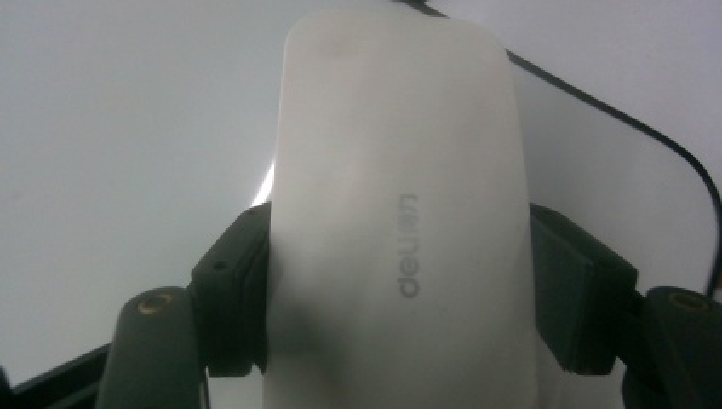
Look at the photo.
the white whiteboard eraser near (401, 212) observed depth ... 0.086 m
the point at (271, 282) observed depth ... 0.083 m
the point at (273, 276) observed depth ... 0.083 m
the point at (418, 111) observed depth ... 0.092 m
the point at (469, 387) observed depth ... 0.081 m
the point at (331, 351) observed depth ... 0.080 m
